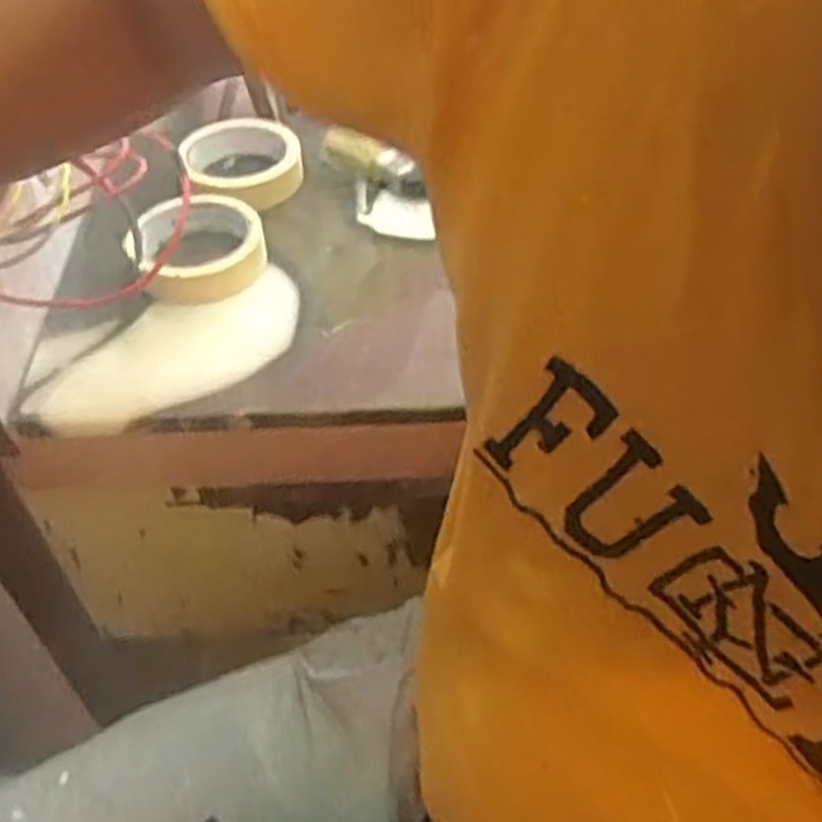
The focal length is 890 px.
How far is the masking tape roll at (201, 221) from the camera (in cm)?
63.1
